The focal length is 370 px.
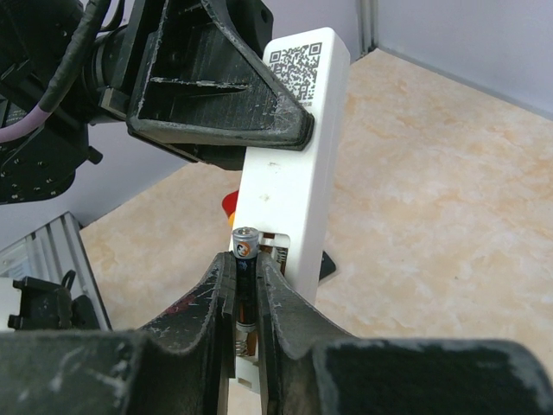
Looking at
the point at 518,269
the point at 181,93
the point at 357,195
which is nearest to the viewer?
the point at 181,93

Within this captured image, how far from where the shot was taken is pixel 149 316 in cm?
51.1

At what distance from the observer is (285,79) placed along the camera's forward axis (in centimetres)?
15.9

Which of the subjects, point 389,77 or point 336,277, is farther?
point 389,77

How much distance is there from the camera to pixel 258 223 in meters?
0.151

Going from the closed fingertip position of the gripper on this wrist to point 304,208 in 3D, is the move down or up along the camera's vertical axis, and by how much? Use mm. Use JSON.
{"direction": "up", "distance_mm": 21}

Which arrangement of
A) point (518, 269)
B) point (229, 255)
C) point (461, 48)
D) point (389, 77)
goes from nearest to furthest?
1. point (229, 255)
2. point (518, 269)
3. point (461, 48)
4. point (389, 77)

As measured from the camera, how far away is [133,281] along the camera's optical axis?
1.814 feet

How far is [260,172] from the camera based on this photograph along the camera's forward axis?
156mm

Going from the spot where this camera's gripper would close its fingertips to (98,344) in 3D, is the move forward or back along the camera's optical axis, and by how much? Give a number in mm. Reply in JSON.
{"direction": "back", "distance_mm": 116}

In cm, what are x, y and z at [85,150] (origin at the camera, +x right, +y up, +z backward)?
(-13.3, 3.9, -25.2)

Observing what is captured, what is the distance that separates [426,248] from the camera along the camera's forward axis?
490mm

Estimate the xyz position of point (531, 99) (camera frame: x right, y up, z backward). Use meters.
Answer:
(0.413, 0.174, -0.624)

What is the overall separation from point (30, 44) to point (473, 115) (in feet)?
2.052

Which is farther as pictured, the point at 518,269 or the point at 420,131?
the point at 420,131

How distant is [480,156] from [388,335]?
31.2 cm

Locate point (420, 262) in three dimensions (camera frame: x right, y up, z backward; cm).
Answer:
(18.1, -6.9, -48.0)

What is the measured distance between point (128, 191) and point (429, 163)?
55.5cm

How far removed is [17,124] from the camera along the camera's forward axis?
199mm

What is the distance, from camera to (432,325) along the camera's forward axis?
0.429m

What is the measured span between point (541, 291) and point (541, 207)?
12.4 centimetres

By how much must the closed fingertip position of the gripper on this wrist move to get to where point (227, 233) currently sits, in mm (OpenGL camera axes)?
(-64, -18, -426)

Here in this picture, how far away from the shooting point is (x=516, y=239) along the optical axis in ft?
1.554

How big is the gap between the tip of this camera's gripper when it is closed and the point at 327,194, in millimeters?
43

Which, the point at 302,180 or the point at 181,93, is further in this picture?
the point at 181,93

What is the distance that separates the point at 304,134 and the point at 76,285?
21.93 inches

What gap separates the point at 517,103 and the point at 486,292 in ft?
1.234
